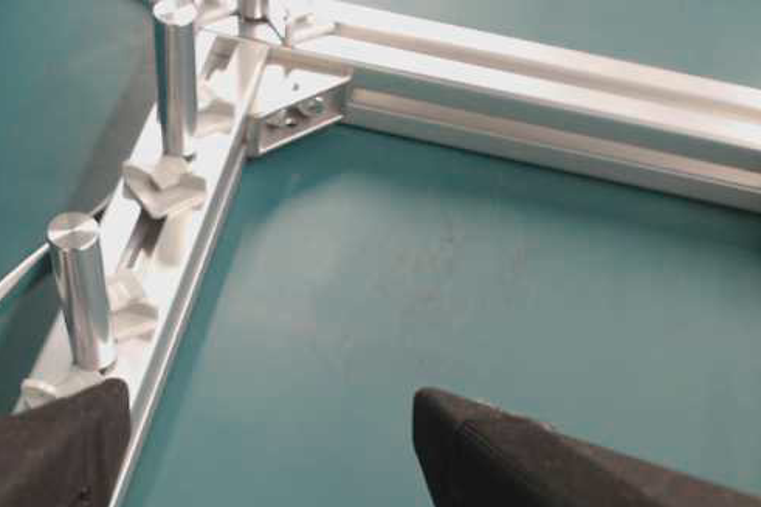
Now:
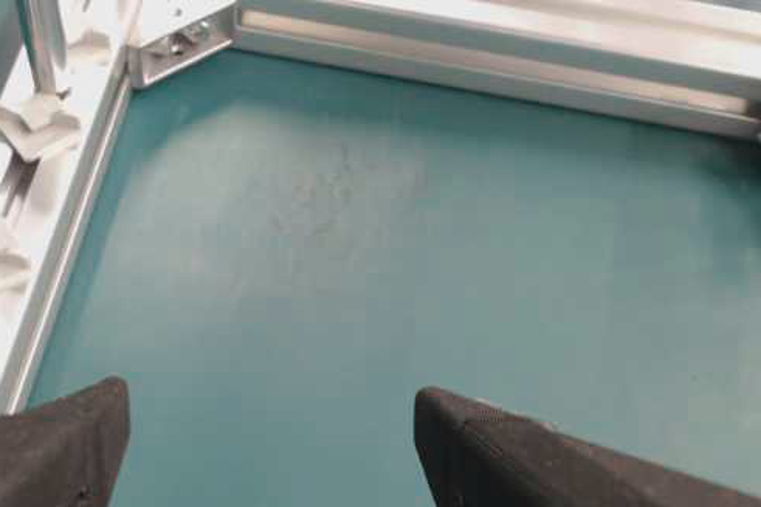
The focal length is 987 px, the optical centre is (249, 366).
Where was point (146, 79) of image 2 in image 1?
[261, 148]
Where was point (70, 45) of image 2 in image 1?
[199, 111]
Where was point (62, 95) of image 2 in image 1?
[188, 158]
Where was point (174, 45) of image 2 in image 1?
[288, 118]
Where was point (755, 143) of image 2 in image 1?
out of view
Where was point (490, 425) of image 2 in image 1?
on the gripper
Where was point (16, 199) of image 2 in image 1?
[141, 253]
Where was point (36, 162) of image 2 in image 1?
[163, 219]
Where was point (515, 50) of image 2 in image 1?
[616, 135]
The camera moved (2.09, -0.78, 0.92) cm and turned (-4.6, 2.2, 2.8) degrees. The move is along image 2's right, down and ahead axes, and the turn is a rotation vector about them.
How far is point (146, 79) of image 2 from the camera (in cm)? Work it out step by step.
Same point in image 1: (261, 148)
Lens distortion: small
With the camera's turn undone = (261, 148) rotated by (4.6, -2.2, -2.8) degrees = (210, 64)
Shift in x = 210 - 146 = 64 px
Pixels from centre = 210 - 249 = -39 px
Depth = (focal length * move right - pixels from centre * move ahead) / shift = (987 * 2.09 - (-39) * 0.92) / 64 = (2062.83 - (-35.88)) / 64 = 2098.71 / 64 = 32.8 cm
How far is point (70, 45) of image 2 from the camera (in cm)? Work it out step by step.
Same point in image 1: (199, 111)
Lens distortion: small
With the camera's turn undone = (199, 111) rotated by (4.6, -2.2, -2.8) degrees = (144, 27)
Shift in x = 144 - 70 = 74 px
Pixels from centre = 144 - 249 = -105 px
Depth = (focal length * move right - pixels from centre * move ahead) / shift = (987 * 2.09 - (-105) * 0.92) / 74 = (2062.83 - (-96.6)) / 74 = 2159.43 / 74 = 29.2 cm
